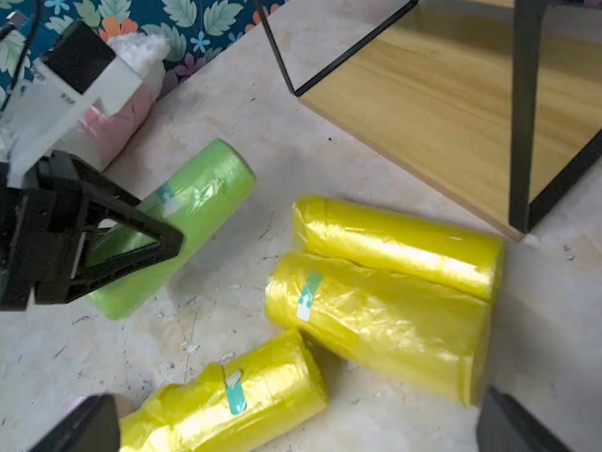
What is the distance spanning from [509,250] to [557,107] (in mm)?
134

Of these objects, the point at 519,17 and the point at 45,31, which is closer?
the point at 519,17

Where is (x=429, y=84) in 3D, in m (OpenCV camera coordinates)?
(0.130, -0.135, 0.414)

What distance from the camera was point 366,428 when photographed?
26.4 cm

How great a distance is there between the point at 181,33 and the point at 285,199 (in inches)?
16.42

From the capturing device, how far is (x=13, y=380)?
37.9 cm

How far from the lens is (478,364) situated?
22.9 cm

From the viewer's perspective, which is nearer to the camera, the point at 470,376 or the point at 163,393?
the point at 470,376

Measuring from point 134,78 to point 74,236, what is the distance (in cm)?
8.7

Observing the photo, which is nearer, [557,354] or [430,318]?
[430,318]

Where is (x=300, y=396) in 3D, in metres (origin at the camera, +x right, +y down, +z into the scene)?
(-0.001, 0.089, 0.247)

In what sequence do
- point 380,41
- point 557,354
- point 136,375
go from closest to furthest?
point 557,354
point 136,375
point 380,41

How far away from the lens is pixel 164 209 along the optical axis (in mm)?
275

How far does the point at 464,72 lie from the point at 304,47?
9.39 inches

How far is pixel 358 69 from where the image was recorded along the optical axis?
472 mm

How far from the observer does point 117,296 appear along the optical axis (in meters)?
0.271

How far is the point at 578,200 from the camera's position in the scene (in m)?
0.304

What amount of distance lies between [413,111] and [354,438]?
10.73 inches

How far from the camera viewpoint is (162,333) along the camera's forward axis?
13.98 inches

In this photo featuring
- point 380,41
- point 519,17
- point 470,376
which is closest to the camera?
point 519,17

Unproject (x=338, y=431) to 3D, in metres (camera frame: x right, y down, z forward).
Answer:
(0.022, 0.115, 0.268)

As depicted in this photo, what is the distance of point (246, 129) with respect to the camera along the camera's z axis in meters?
0.490

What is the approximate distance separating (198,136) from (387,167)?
0.256 m
